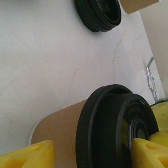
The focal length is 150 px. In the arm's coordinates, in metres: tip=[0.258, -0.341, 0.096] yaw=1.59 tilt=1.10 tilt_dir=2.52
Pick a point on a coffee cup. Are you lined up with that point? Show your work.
Coffee cup: at (61, 134)
Where the gripper would land if lowered vertically: (92, 147)
Error right in the picture ≈ -0.001 m
Error up in the picture ≈ 0.009 m
Picture right, in the arm's axes = (cos(yaw), sin(yaw)) = (cos(1.59), sin(1.59)) = (-0.019, 1.000)
Picture up, in the arm's axes = (-sin(yaw), cos(yaw)) = (-1.000, -0.019)
Move = error right * picture right + error up * picture up = -0.001 * (-0.019, 1.000) + 0.009 * (-1.000, -0.019) = (-0.009, -0.001) m
New position = tip + move = (0.258, -0.341) + (-0.009, -0.001) = (0.249, -0.342) m
Distance to move = sqrt((-0.009)^2 + (-0.001)^2) = 0.009 m
Lined up (within 0.02 m)? 0.009 < 0.02, so yes
